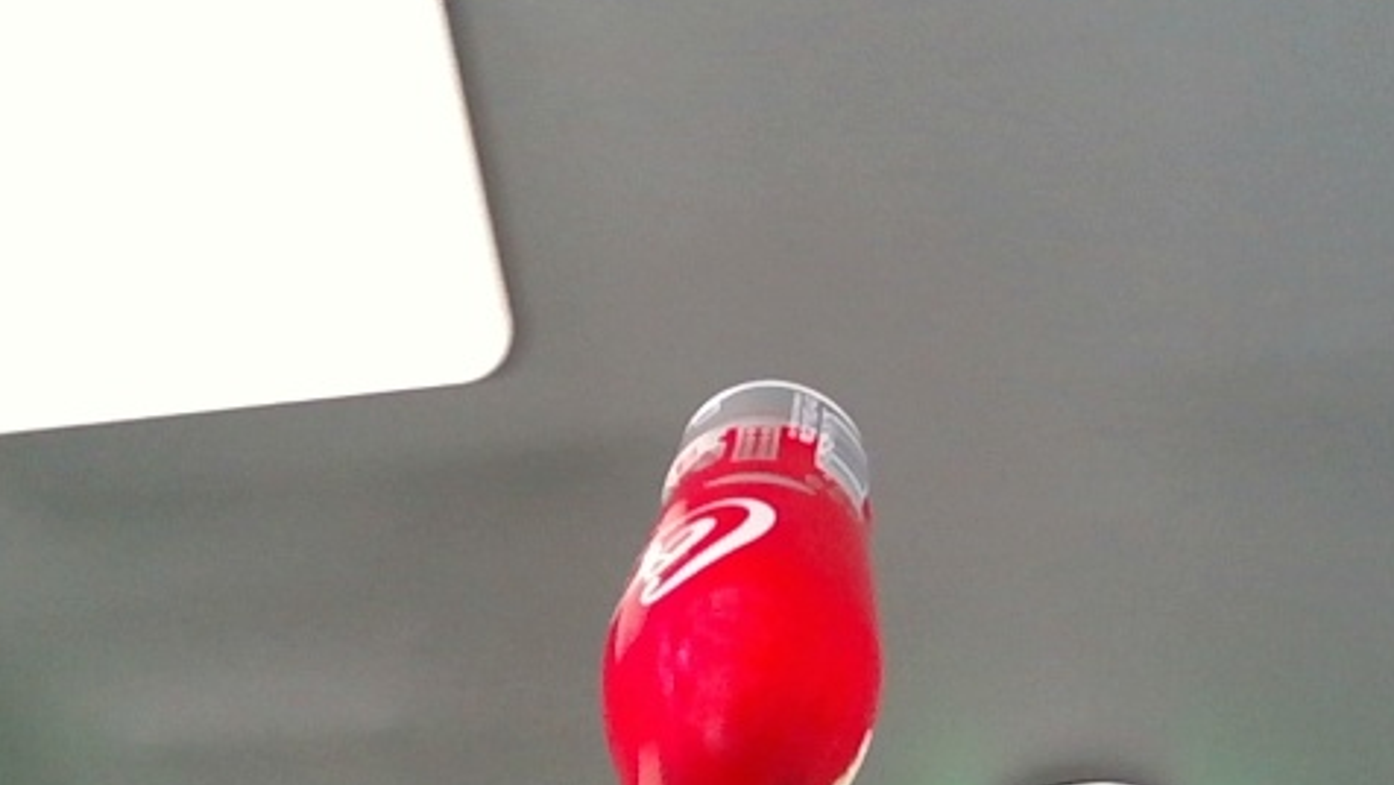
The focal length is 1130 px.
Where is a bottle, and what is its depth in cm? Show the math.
Pixel: (745, 619)
Edges: (606, 732), (869, 738)
Size in the image = √((869 − 606)² + (738 − 732)²) = 263 px
Physical size ≈ 4.0 cm
Distance = focal length × physical size / size in the image = 1130 × 4.0 / 263 = 17.2 cm
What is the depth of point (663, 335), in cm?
60.3
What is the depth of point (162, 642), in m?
0.69
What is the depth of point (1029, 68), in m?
0.54
